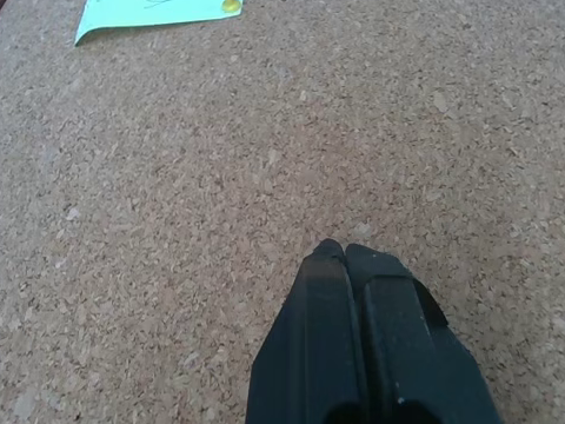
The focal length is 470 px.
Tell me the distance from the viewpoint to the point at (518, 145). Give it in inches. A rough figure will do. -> 4 inches
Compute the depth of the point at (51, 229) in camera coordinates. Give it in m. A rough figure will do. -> 0.14 metres
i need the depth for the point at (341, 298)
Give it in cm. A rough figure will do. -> 8 centimetres
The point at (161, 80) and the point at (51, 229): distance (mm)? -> 64 millimetres
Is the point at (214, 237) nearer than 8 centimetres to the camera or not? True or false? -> false
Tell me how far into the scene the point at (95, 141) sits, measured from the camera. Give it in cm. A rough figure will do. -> 15 centimetres
